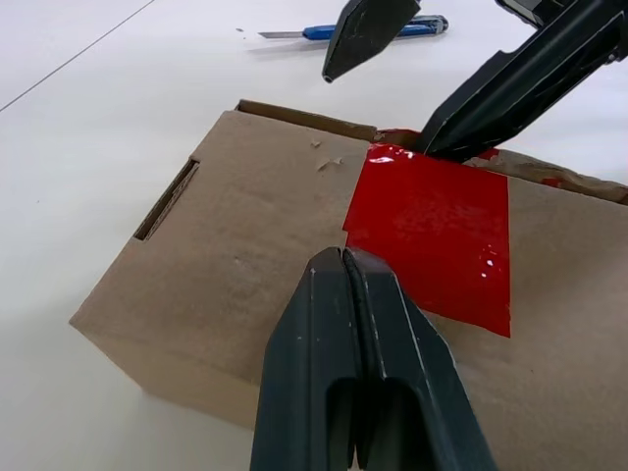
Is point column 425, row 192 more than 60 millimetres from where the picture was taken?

Yes.

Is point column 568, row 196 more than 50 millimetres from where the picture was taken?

Yes.

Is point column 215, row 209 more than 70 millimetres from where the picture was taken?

Yes.

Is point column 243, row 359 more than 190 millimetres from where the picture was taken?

No.

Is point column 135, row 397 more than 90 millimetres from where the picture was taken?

Yes.

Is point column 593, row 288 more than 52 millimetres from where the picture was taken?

Yes.

